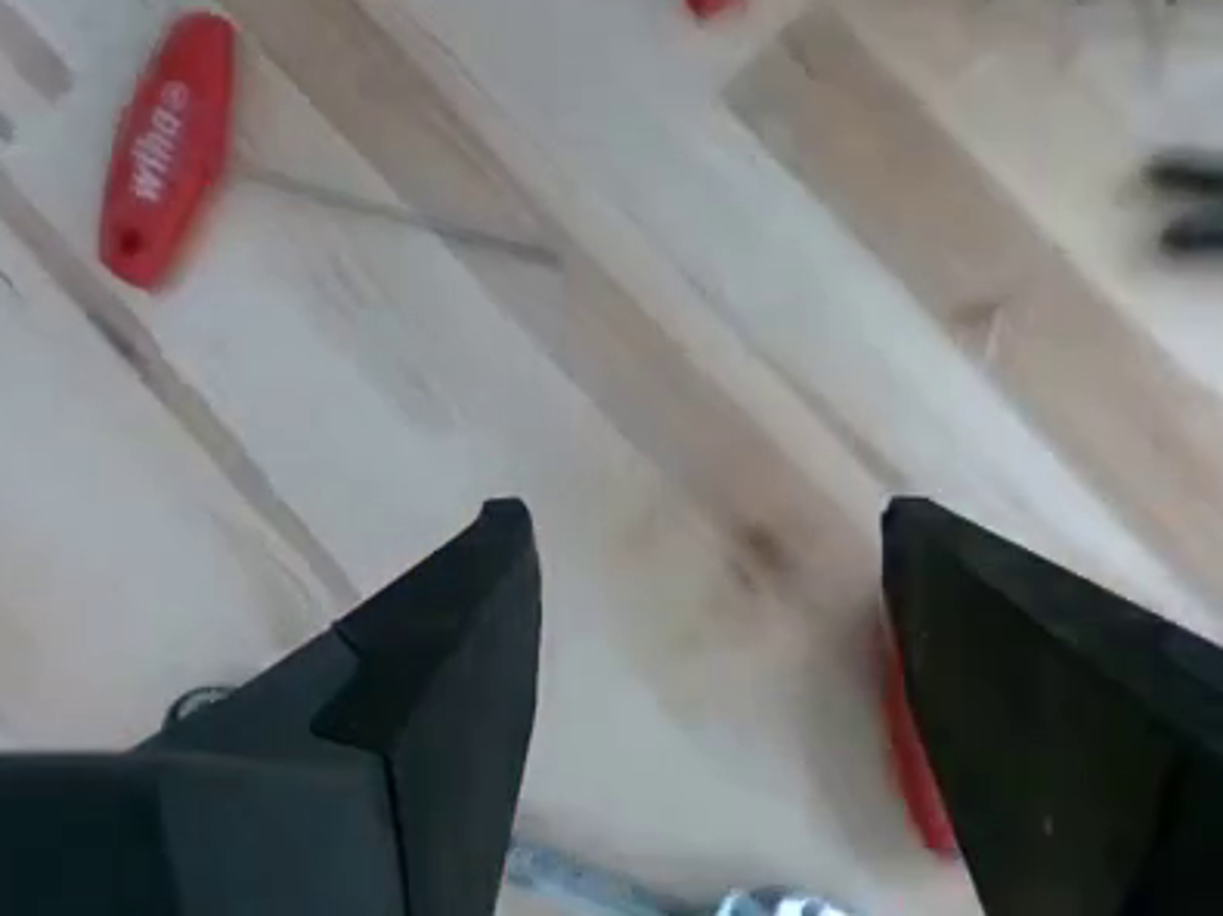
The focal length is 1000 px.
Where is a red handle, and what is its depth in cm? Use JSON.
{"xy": [168, 150], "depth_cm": 27.0}
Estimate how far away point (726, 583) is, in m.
0.280
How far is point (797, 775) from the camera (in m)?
0.275
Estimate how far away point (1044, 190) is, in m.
0.294
